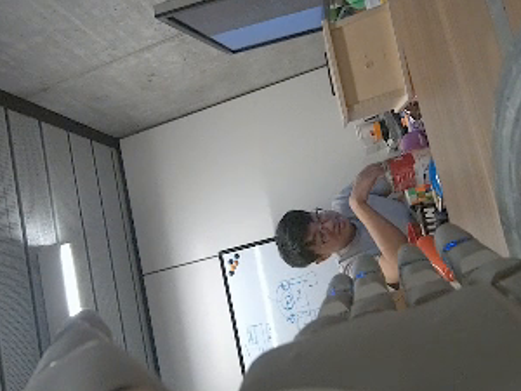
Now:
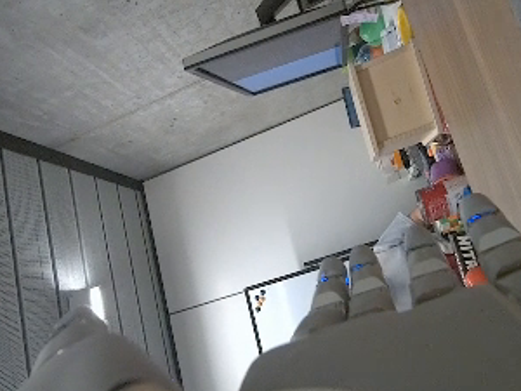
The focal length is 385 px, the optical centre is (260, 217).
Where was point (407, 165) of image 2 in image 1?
[386, 137]
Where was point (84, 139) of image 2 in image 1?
[55, 90]
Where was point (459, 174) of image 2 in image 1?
[425, 146]
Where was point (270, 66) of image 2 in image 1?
[249, 22]
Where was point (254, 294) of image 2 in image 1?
[228, 258]
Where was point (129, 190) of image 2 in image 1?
[104, 147]
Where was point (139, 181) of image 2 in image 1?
[115, 138]
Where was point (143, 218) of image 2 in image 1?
[118, 176]
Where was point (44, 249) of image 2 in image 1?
[11, 202]
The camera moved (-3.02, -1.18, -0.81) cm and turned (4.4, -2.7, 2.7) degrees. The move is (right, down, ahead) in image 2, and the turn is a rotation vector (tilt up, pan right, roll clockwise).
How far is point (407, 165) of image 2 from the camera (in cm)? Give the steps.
In image 1: (386, 137)
Lens distortion: small, but non-square pixels can throw off triangulation
Estimated depth: about 199.4 cm
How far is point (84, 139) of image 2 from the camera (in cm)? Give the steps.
In image 1: (55, 90)
Lens distortion: small, but non-square pixels can throw off triangulation
Estimated depth: about 199.9 cm
